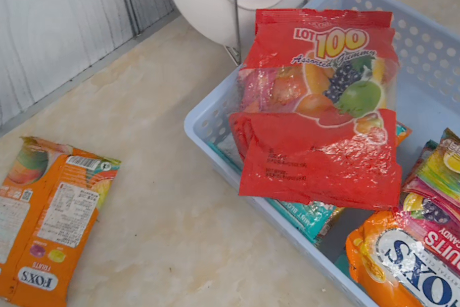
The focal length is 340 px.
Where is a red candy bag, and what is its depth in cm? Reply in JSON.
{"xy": [315, 120], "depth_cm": 26.5}
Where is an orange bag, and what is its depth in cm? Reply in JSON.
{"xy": [25, 251], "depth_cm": 35.2}
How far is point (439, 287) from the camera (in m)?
0.262
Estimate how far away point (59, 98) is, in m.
0.447
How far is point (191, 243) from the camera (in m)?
0.358
